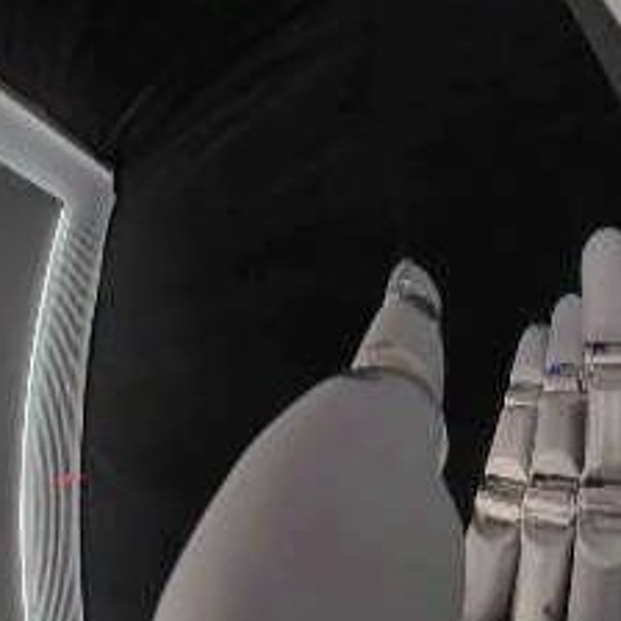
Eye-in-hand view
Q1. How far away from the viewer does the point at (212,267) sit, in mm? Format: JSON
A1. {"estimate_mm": 1290}

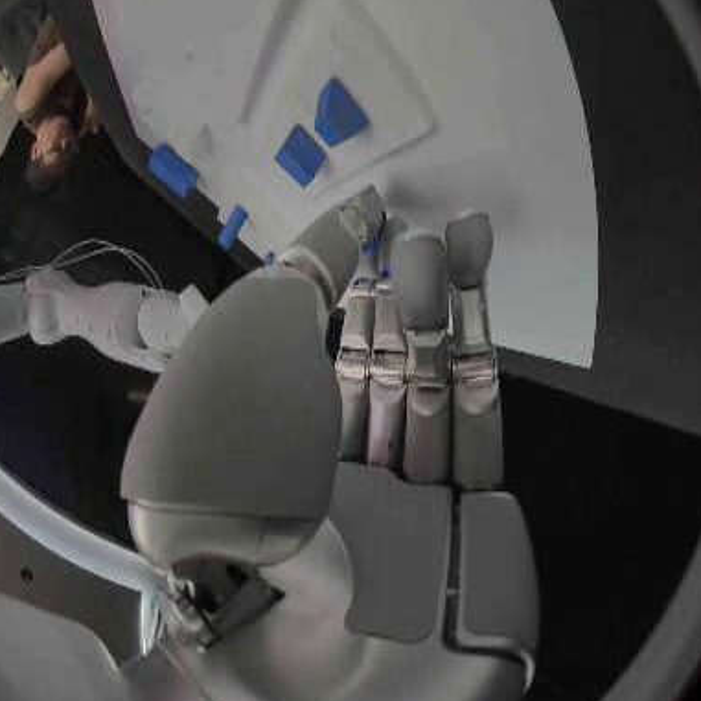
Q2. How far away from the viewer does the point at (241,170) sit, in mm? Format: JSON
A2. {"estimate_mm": 179}

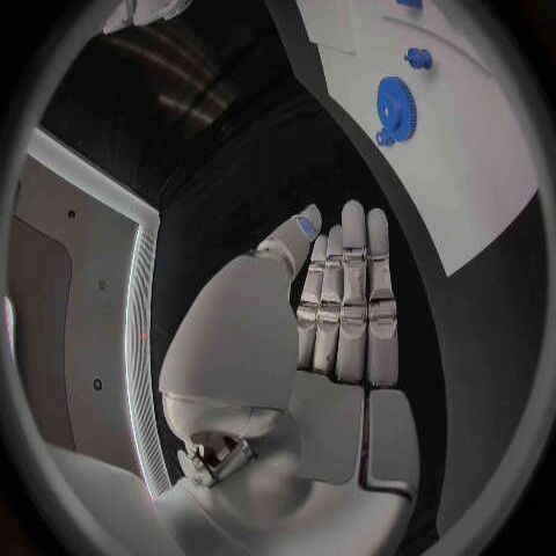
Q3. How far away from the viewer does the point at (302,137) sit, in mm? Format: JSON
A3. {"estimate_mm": 915}

